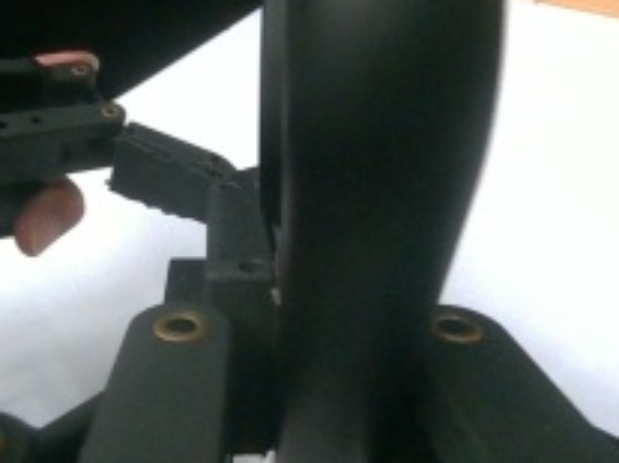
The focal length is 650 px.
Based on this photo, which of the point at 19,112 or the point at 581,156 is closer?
the point at 19,112

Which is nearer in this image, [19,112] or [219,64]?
[19,112]

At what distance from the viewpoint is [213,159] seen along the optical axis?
19.8cm

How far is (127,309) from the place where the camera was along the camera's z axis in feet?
1.089

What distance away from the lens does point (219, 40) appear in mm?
511

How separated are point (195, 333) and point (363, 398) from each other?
0.77 inches

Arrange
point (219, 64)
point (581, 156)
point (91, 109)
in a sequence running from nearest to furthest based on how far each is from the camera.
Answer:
point (91, 109), point (581, 156), point (219, 64)

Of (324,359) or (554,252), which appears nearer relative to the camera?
(324,359)

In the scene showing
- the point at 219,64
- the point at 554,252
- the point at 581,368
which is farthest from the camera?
the point at 219,64

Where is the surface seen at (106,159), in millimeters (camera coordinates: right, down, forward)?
(-64, -22, 196)

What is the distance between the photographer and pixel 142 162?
193 mm

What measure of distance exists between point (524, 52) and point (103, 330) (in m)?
0.294

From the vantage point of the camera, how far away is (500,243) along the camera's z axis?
1.018 ft

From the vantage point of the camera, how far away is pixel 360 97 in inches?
1.72

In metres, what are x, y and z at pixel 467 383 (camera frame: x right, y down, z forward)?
(0.016, 0.016, 0.071)

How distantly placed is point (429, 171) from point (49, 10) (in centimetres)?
96.7

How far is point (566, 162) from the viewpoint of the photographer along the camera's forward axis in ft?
1.100

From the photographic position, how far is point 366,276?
0.054 meters

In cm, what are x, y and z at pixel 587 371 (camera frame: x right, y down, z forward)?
(10.1, 5.1, 26.0)

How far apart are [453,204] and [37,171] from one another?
16.2cm

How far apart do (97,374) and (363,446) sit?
261 millimetres

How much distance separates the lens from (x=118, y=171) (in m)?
0.197
